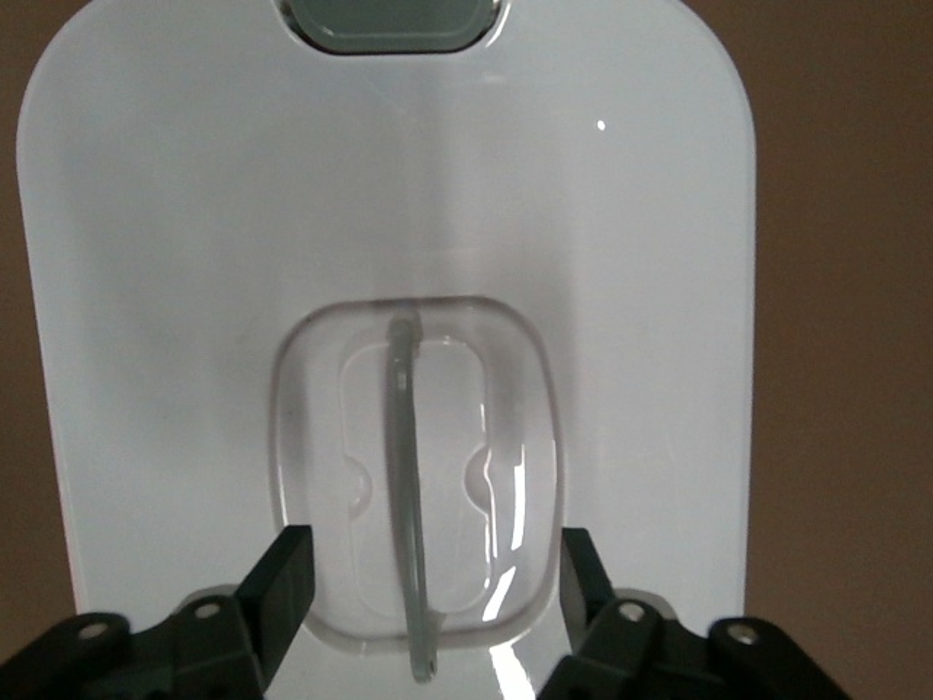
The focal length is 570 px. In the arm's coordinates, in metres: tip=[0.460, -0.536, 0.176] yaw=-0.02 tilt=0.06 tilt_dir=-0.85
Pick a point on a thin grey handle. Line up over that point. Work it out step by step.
Thin grey handle: at (406, 324)
Spot straight below the gripper: (437, 528)
Error right in the image ≈ -0.008 m
Error up in the image ≈ 0.070 m
Image right, in the arm's axes = (cos(yaw), sin(yaw)) = (cos(-0.02), sin(-0.02)) = (1.000, -0.020)
Image up, in the arm's axes = (-sin(yaw), cos(yaw)) = (0.020, 1.000)
Move = error right · image right + error up · image up = -0.008 · (1.000, -0.020) + 0.070 · (0.020, 1.000) = (-0.007, 0.070) m
Target = tip + move = (0.460, -0.536) + (-0.007, 0.070) = (0.453, -0.466) m
Length of the move = √((-0.007)² + 0.070²) = 0.070 m
Lined up already (within 0.02 m)? 0.070 ≥ 0.02, so no
